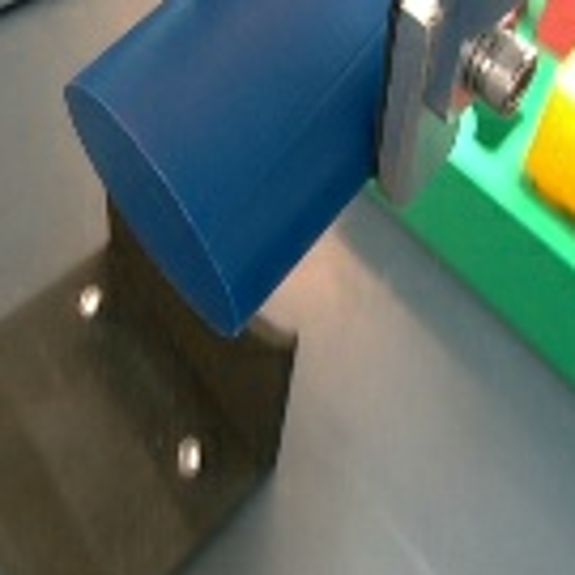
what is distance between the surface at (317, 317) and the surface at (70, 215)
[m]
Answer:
0.135 m.
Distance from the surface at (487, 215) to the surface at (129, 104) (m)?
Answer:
0.243 m.
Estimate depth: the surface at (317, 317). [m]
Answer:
0.337 m.
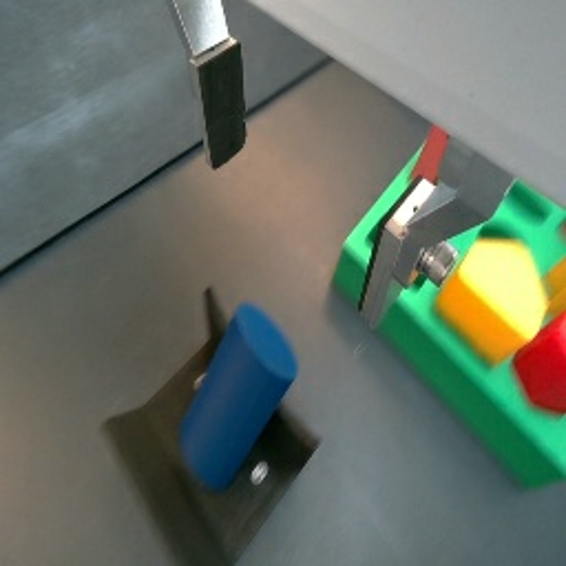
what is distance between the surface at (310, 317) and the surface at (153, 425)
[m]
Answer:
0.164 m.
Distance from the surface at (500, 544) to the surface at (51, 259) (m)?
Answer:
0.455 m.
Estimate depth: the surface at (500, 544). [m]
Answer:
0.286 m.
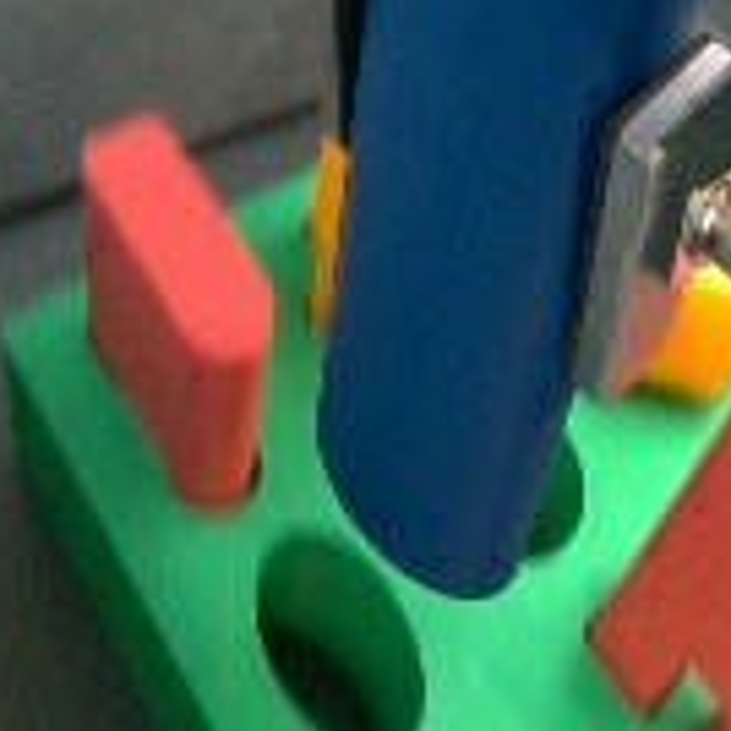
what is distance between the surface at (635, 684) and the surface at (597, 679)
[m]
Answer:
0.011 m.
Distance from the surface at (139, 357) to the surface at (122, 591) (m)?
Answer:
0.049 m.
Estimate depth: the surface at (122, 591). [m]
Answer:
0.238 m.
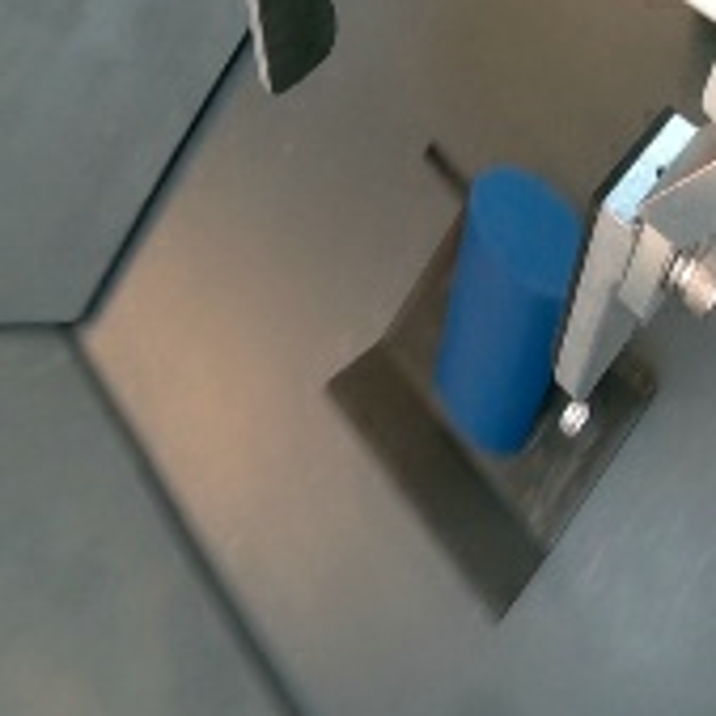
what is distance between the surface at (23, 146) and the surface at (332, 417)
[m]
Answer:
0.231 m.
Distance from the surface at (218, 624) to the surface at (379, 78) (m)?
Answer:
0.251 m.
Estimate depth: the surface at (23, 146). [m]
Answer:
0.412 m.
